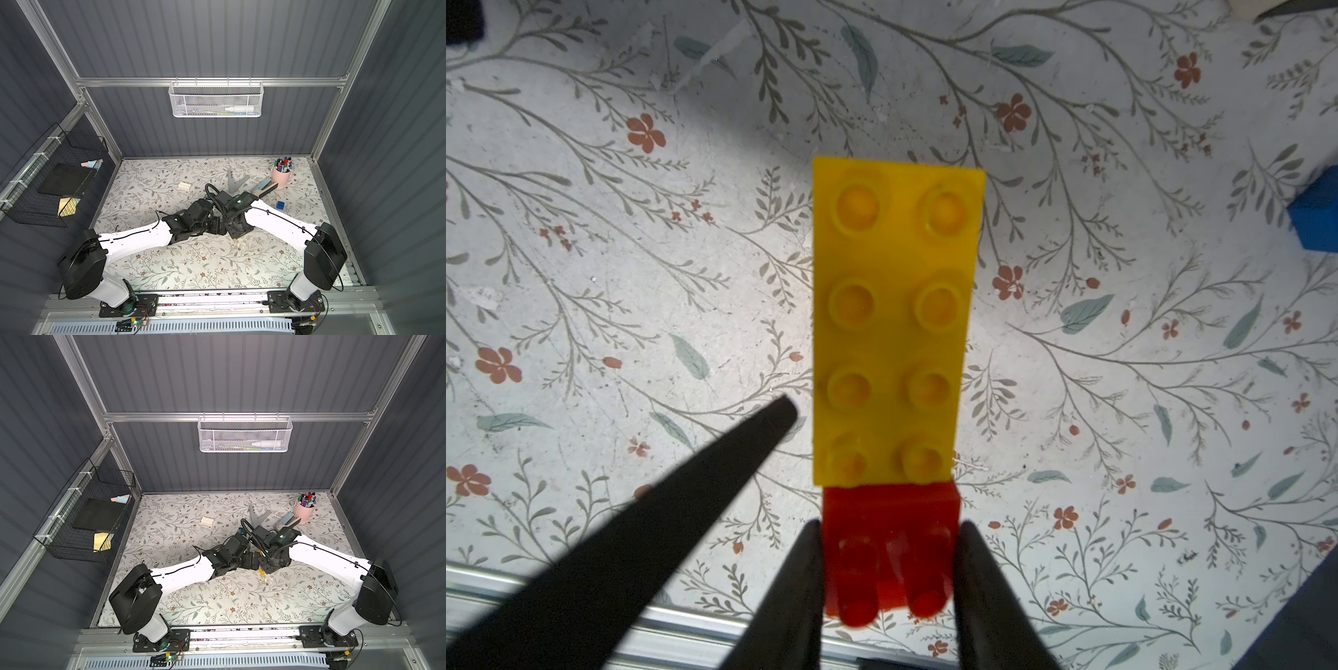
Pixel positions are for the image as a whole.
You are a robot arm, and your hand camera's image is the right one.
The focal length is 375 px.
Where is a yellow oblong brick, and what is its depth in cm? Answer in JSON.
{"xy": [895, 319], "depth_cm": 7.6}
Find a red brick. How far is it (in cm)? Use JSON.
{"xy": [890, 516], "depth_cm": 8.5}
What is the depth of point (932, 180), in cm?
7.1
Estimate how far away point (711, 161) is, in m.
0.164
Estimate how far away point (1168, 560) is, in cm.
28.6
